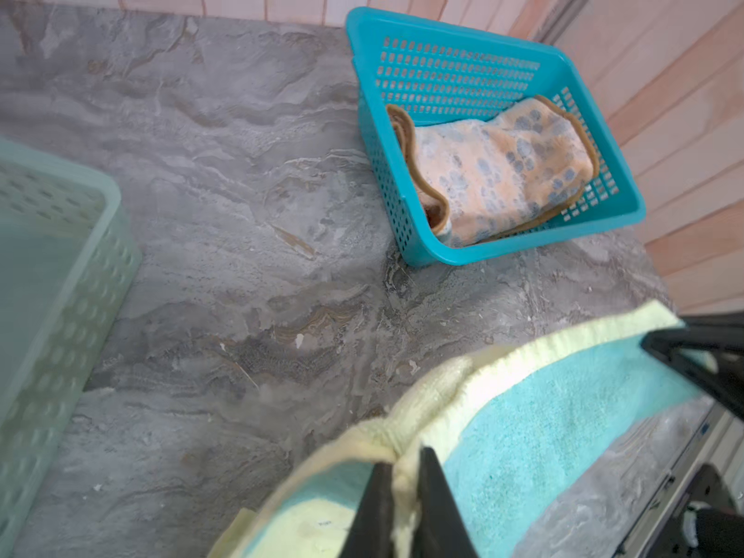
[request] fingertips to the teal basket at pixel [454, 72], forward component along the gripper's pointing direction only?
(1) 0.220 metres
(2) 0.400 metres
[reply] 2
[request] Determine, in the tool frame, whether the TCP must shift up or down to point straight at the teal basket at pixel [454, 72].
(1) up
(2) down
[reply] 1
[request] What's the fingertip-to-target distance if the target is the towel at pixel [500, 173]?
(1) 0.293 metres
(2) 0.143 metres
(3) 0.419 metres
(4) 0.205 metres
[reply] 3
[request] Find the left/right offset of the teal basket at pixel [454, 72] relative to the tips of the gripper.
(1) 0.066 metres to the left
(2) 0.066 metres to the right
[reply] 2
